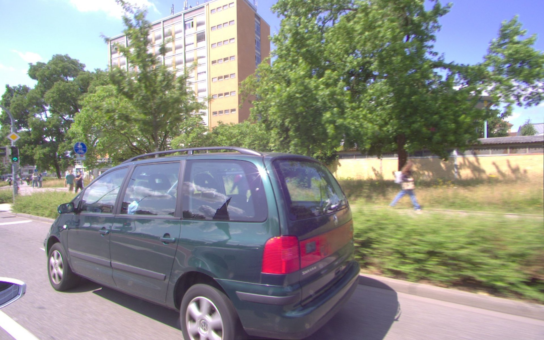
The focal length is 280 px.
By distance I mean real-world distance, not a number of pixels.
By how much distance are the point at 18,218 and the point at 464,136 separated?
706 inches

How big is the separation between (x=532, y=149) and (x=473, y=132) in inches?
398

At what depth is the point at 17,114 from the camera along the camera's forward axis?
4181 cm

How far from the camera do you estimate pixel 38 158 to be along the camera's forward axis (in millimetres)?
42380

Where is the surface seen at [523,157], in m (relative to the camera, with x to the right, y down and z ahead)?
(17.22, -1.18, 19.07)

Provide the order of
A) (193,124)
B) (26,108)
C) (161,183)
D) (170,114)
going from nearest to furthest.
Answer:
1. (161,183)
2. (170,114)
3. (193,124)
4. (26,108)

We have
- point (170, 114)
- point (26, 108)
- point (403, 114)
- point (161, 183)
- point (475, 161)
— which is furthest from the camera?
point (26, 108)

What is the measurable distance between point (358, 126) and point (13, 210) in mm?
15918

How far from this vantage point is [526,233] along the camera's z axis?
11.4 feet

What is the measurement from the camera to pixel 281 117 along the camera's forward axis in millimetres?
9719

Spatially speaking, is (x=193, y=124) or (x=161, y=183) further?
(x=193, y=124)

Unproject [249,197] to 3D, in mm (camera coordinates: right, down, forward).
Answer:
(-226, 210, 2727)

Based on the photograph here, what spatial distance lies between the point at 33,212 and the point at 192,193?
12326 millimetres

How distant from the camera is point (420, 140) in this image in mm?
12632

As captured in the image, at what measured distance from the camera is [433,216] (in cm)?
397

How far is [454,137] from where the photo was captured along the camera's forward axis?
1185cm

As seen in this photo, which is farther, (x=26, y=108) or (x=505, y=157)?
(x=26, y=108)

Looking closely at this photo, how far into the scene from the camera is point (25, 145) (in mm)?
42042

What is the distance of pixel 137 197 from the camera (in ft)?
9.40

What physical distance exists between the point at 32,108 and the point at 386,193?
167 ft

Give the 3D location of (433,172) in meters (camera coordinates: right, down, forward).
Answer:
(12.43, -0.24, 21.47)

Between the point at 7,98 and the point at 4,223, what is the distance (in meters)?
49.1

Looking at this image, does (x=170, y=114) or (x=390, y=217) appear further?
(x=170, y=114)
